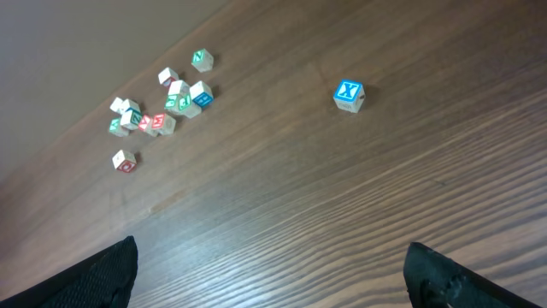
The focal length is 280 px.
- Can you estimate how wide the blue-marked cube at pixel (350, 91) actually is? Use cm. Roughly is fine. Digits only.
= 4
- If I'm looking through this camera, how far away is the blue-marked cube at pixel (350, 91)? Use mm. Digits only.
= 365
